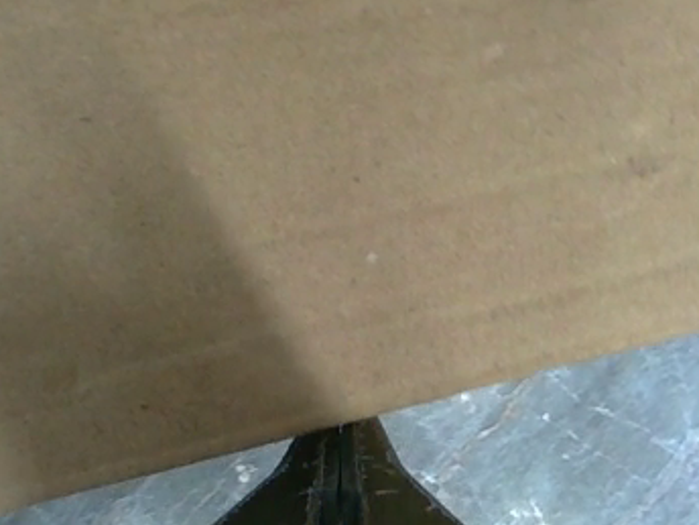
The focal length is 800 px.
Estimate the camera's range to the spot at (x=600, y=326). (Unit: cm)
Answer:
11.9
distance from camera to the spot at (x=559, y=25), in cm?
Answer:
10.8
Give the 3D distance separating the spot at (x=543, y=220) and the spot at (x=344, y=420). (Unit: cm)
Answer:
4.0
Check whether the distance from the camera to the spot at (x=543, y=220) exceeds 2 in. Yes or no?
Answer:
yes
